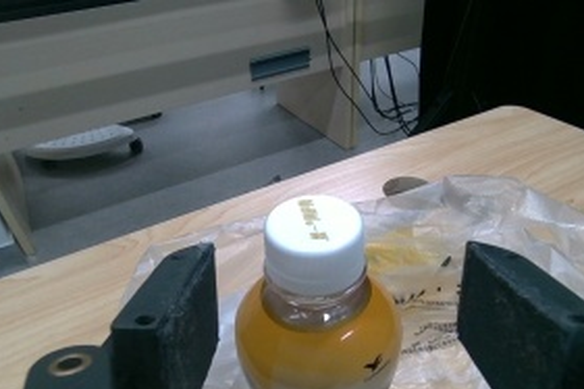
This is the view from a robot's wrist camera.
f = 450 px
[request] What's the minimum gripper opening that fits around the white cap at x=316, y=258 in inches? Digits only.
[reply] 1.1
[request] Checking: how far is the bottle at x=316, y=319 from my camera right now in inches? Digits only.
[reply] 5.4
